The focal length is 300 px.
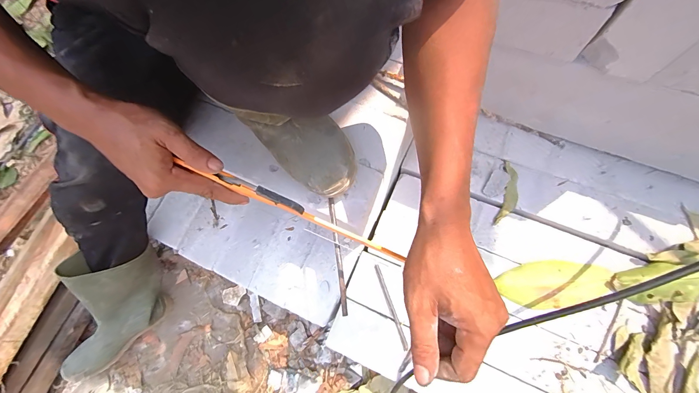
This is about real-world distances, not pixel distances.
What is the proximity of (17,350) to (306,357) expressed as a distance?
2.101ft

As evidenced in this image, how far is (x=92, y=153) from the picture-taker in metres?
0.43

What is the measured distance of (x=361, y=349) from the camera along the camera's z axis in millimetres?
588

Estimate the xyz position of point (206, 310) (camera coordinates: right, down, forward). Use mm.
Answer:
(-410, 327, 851)

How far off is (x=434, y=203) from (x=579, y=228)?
52.3 centimetres

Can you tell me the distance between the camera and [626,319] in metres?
0.55

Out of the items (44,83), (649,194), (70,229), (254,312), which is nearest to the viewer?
(44,83)

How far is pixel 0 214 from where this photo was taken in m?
0.68

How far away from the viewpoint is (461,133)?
0.848 feet

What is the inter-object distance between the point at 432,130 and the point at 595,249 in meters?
0.55

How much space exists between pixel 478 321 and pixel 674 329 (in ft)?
1.95

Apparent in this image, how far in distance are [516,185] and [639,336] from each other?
1.104 ft

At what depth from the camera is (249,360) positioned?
2.650ft

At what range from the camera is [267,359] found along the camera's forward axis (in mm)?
800

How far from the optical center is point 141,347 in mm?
826

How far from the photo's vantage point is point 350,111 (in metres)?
0.51

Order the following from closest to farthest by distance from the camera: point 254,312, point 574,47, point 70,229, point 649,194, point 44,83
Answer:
1. point 44,83
2. point 574,47
3. point 70,229
4. point 649,194
5. point 254,312

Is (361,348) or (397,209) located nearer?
(361,348)

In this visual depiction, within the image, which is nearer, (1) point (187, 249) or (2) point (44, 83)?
(2) point (44, 83)

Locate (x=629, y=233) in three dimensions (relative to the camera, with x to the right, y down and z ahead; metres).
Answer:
(0.551, 0.073, 0.585)

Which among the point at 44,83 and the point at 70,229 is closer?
the point at 44,83

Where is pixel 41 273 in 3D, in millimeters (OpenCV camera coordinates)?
(-710, 177, 686)

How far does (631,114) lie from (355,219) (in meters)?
0.53
